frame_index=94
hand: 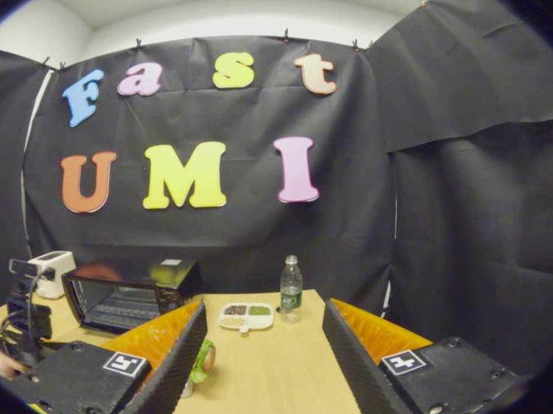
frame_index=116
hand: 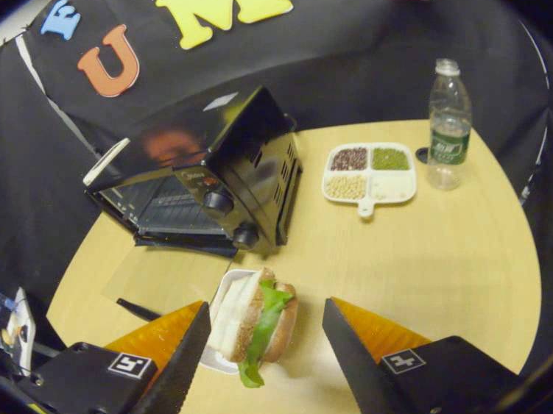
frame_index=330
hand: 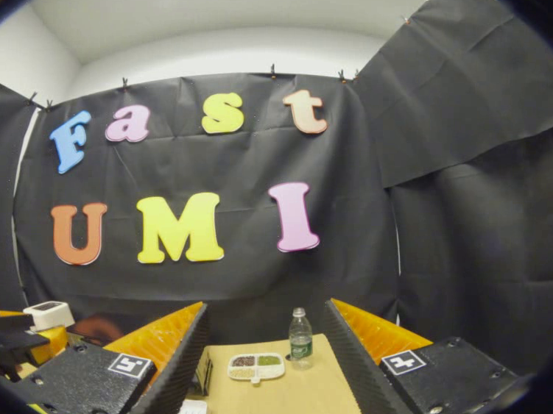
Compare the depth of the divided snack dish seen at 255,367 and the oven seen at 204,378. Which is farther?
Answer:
the divided snack dish
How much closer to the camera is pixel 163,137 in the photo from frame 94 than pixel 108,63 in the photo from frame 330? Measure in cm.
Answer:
14.8 centimeters
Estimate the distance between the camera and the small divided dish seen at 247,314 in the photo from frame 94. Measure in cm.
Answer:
about 61.8 centimeters
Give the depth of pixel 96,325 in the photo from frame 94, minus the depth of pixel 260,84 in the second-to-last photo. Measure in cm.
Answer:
-17.9 centimeters
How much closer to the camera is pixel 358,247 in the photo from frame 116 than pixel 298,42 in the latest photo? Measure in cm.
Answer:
91.8 centimeters
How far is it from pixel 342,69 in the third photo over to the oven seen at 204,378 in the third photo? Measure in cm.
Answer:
about 171.5 centimeters
